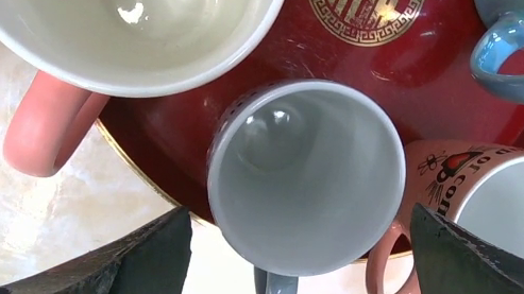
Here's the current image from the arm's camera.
For alignment with the red tray located at (399, 45), the direction of travel is right.
The z-distance from the camera to the red tray located at (399, 45) is 23.2 centimeters.
The blue-grey cup located at (306, 158) is located 5.8 centimeters from the end effector's fingertips.
